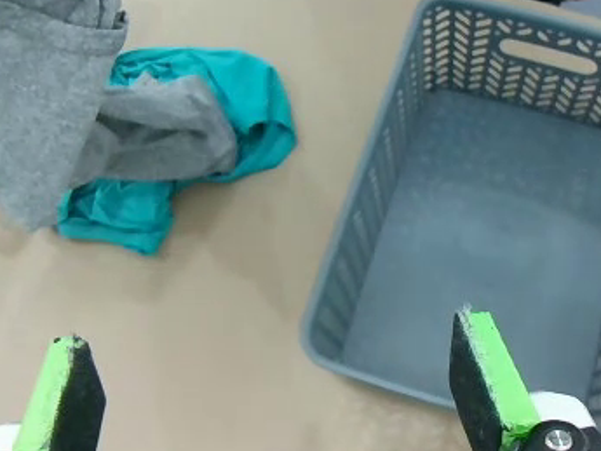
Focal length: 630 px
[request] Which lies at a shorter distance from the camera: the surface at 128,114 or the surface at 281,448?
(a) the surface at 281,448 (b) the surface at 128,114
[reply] (b) the surface at 128,114
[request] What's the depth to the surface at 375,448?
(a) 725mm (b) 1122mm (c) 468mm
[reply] (c) 468mm
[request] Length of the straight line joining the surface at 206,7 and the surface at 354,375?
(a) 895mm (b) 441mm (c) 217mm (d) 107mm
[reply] (b) 441mm
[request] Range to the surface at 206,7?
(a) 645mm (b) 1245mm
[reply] (a) 645mm
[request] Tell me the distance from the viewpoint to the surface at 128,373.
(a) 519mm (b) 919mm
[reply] (a) 519mm
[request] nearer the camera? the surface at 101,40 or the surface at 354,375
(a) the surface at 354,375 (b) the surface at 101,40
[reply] (b) the surface at 101,40
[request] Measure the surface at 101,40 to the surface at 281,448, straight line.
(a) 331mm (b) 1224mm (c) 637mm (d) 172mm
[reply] (a) 331mm
